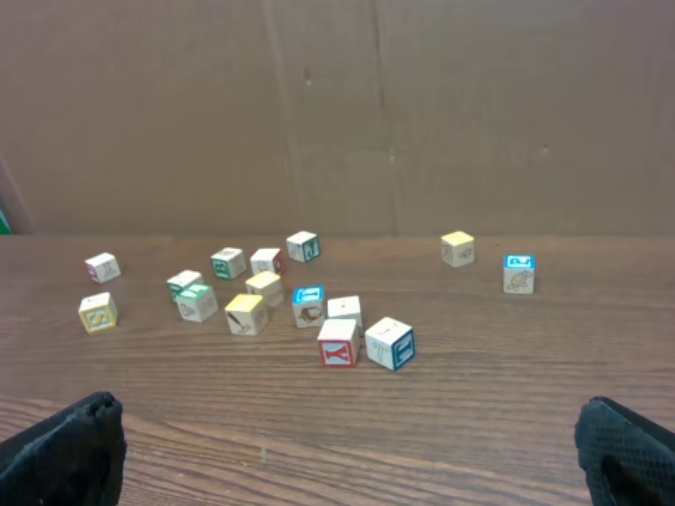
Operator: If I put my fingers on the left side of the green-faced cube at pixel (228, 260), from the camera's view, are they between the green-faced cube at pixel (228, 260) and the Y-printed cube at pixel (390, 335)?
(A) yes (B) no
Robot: B
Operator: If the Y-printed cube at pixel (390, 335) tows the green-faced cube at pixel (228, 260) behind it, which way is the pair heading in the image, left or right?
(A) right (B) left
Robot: A
